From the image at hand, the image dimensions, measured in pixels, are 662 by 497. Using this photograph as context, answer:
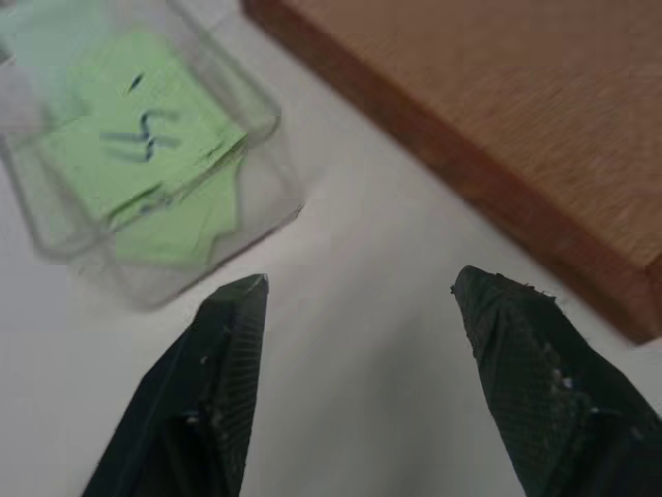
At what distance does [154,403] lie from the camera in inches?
2.42

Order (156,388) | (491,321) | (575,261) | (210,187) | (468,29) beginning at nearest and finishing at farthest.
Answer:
1. (156,388)
2. (491,321)
3. (575,261)
4. (210,187)
5. (468,29)

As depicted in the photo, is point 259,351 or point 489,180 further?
point 489,180

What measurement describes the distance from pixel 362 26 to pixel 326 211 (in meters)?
0.131

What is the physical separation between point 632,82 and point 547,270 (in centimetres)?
11.3

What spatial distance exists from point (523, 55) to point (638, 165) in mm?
86

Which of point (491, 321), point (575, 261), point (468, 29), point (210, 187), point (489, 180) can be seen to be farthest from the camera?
point (468, 29)

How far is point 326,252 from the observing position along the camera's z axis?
0.190m

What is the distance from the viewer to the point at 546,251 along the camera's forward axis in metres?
0.175

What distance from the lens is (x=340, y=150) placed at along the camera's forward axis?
0.714 ft

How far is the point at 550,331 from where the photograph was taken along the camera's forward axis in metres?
0.069

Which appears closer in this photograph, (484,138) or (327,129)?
(484,138)

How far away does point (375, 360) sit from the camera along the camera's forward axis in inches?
6.18

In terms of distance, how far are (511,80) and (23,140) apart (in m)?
0.285

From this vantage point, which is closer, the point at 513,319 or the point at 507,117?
the point at 513,319

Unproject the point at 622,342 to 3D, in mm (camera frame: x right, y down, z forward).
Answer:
(114, 37, 158)

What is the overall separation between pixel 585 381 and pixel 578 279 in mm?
125

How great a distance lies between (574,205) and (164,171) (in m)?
0.196

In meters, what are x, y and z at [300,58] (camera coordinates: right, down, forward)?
(-0.021, -0.119, 0.252)

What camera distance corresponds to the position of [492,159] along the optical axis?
7.53 inches

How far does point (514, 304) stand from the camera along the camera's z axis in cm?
7.6

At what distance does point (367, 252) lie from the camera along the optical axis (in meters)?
0.188

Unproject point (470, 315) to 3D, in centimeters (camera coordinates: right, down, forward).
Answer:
(3.3, 1.6, 9.8)
